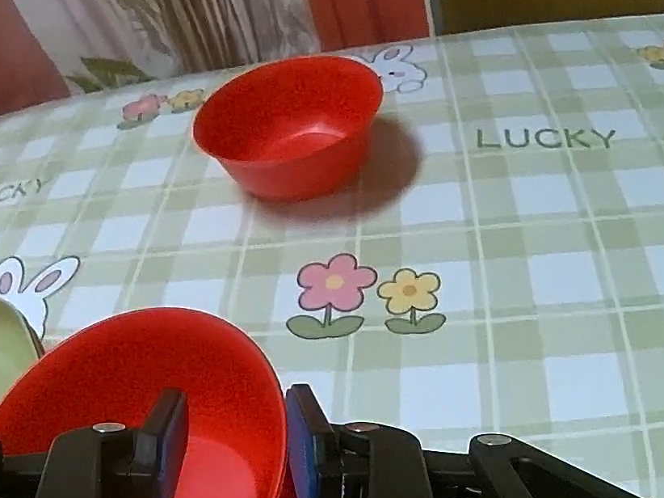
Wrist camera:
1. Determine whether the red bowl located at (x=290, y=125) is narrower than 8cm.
no
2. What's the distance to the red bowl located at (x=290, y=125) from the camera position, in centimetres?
about 41.3cm
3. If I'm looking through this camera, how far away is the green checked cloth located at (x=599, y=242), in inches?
about 11.1in
